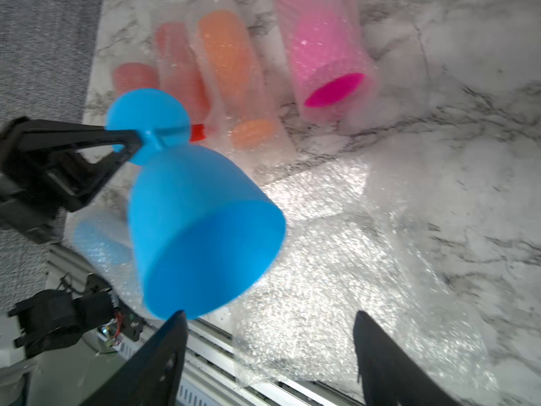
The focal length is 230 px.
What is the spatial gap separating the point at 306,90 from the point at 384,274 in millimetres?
224

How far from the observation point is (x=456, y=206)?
0.252 meters

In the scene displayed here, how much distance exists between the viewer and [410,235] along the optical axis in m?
0.269

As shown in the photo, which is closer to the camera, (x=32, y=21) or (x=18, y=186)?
(x=18, y=186)

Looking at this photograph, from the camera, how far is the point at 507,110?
238 mm

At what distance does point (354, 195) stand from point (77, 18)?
0.817 metres

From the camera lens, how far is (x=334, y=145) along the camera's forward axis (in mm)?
311

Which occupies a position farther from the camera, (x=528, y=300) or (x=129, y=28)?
(x=129, y=28)

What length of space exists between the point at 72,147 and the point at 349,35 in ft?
0.970

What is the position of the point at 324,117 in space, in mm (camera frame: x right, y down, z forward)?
(76, -113, 319)

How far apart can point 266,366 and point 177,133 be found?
12.48 inches

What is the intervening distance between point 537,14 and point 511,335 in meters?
0.309

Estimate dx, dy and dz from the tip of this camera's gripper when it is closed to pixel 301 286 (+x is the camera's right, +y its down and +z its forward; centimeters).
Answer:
(4.2, 6.0, 22.3)

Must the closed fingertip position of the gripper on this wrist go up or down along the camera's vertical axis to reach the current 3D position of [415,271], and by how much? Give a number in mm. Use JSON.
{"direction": "down", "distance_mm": 26}

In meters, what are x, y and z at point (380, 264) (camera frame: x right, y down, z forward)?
(0.135, 0.070, 0.280)

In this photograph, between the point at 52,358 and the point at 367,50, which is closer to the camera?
the point at 367,50

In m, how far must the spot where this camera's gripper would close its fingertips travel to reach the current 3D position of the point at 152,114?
0.206

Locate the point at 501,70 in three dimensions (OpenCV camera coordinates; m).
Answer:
(0.251, -0.134, 0.241)

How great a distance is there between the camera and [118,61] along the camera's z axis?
0.534 m

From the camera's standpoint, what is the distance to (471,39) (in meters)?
0.254

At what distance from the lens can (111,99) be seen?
0.534 m

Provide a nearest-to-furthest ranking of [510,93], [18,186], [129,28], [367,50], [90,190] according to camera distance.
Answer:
[18,186]
[90,190]
[510,93]
[367,50]
[129,28]

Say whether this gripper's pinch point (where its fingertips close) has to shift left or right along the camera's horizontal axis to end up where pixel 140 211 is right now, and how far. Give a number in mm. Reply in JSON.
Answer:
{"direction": "left", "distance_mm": 72}

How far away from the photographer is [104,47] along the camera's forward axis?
1.850ft

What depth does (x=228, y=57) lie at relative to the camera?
0.306 metres

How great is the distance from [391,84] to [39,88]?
2.579ft

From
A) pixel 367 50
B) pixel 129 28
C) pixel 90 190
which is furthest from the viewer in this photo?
pixel 129 28
